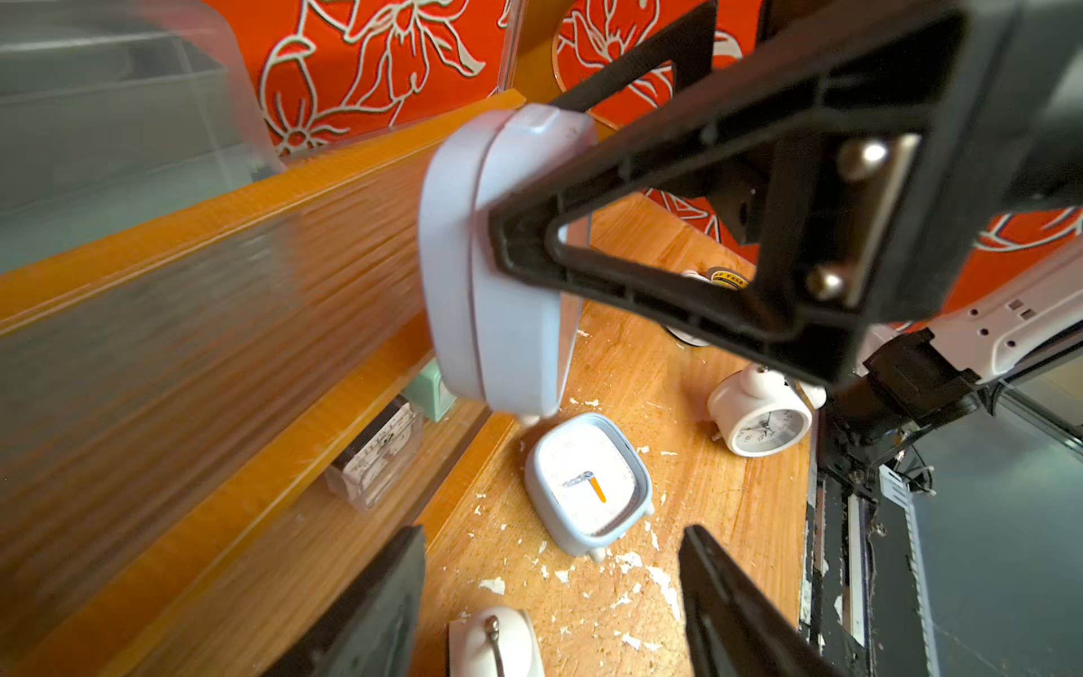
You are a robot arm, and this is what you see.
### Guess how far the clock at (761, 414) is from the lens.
36 cm

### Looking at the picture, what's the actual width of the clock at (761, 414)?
8 cm

